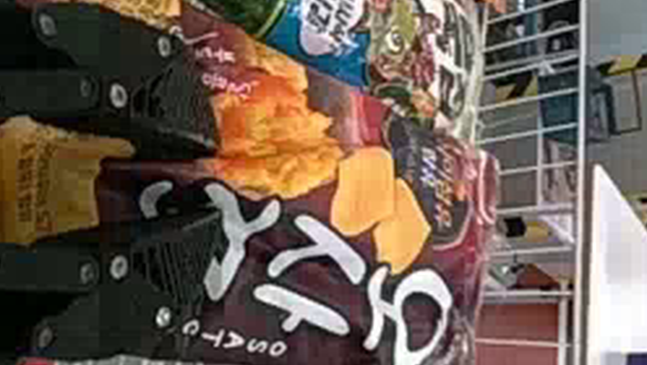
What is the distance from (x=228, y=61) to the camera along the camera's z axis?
20.1cm

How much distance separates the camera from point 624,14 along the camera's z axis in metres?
2.218

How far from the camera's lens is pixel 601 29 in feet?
7.496

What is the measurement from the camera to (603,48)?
88.93 inches

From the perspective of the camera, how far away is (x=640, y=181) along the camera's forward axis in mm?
1952

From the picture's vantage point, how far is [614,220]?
1093mm

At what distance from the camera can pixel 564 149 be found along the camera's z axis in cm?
175.1
